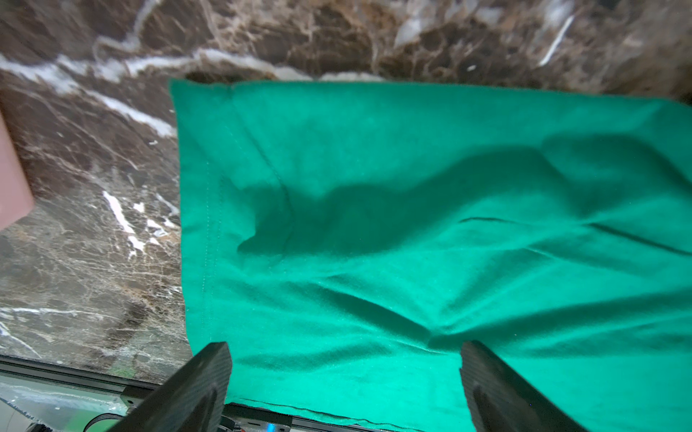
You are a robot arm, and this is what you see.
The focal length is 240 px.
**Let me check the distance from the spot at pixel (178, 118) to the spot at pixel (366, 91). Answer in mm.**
about 73 mm

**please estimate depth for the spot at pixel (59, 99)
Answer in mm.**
about 99 mm

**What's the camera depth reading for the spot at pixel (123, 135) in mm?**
about 106 mm

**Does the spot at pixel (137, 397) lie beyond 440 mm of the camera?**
nope

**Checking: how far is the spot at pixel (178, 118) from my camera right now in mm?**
about 94 mm

